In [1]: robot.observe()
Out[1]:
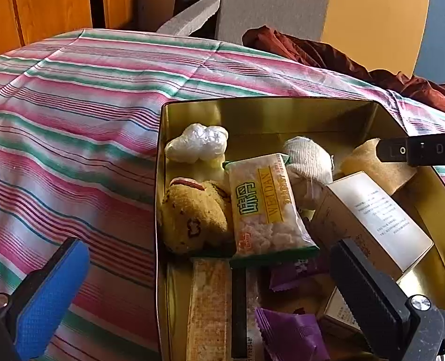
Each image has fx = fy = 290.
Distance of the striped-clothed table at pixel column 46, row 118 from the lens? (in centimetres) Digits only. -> 34.3
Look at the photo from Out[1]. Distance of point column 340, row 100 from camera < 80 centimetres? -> yep
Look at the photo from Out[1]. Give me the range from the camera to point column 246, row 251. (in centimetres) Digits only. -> 19.0
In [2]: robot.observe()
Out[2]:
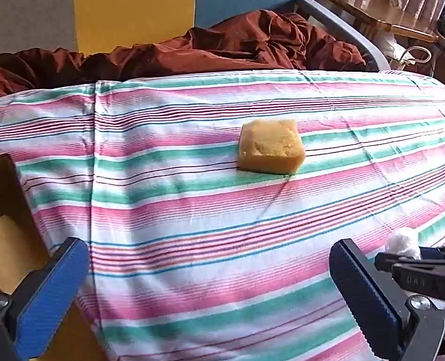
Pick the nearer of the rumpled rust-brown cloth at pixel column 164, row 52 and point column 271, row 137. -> point column 271, row 137
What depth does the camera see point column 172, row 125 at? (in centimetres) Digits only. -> 34.3
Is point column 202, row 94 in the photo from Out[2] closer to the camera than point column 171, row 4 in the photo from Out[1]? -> yep
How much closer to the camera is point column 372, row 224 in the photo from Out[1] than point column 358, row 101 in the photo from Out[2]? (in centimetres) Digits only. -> 25.8
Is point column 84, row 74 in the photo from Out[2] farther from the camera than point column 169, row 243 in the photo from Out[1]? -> yep
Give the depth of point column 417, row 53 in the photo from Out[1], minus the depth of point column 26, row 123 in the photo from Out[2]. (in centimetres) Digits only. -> 48.2
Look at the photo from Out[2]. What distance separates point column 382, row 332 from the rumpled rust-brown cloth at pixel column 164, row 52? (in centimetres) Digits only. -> 42.8
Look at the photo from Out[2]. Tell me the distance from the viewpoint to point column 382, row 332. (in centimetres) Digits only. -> 6.9
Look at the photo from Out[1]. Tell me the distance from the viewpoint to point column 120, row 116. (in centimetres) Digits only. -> 35.3
